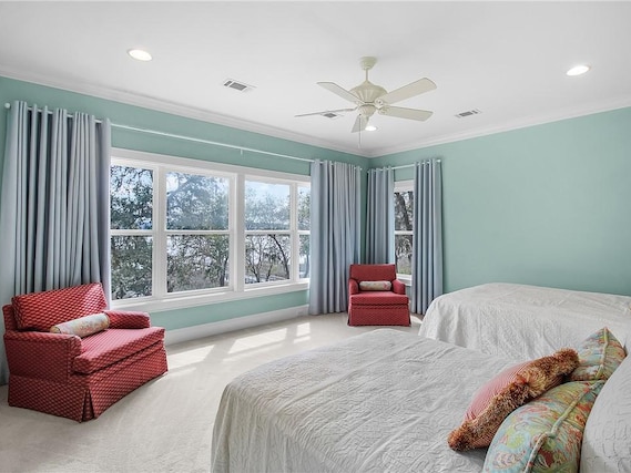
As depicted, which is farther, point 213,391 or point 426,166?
point 426,166

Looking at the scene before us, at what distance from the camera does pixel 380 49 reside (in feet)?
8.34

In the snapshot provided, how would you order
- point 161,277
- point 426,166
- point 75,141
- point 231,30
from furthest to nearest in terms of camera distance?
point 426,166
point 161,277
point 75,141
point 231,30

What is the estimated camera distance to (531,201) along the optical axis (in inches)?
161

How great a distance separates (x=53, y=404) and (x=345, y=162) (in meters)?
4.62

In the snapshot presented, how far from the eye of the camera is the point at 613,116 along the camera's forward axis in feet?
11.3

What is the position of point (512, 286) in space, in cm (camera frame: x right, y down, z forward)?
(219, 55, 372)

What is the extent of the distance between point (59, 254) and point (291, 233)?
110 inches

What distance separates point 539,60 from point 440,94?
913 millimetres

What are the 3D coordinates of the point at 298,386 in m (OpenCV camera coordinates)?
(-0.07, 0.64, 1.47)

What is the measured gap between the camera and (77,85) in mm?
3279

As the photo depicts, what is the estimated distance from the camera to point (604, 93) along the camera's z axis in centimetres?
328

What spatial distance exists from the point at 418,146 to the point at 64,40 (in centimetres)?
432

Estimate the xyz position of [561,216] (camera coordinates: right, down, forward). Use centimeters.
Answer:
(284, -23, 384)

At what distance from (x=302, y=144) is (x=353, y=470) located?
4560 millimetres

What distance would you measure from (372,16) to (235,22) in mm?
886

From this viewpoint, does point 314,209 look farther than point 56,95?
Yes

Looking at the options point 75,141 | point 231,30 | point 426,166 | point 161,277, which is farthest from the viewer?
point 426,166

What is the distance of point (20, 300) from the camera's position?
2.61m

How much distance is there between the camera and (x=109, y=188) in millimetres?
3465

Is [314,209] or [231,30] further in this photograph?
[314,209]

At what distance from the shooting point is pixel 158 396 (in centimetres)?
270

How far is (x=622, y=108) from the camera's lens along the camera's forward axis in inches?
134
